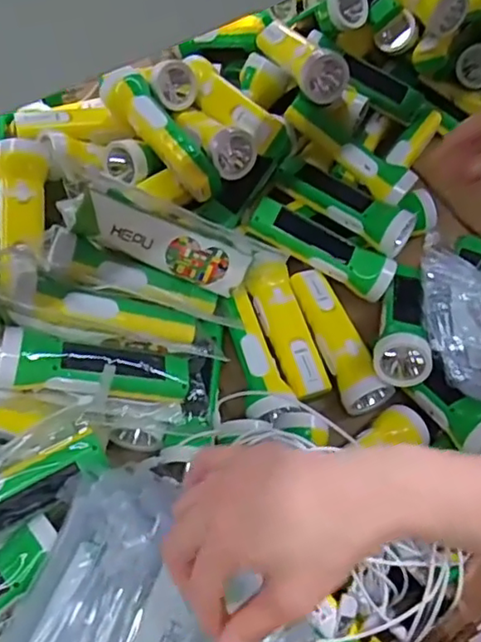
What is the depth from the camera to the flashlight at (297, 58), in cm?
69.9
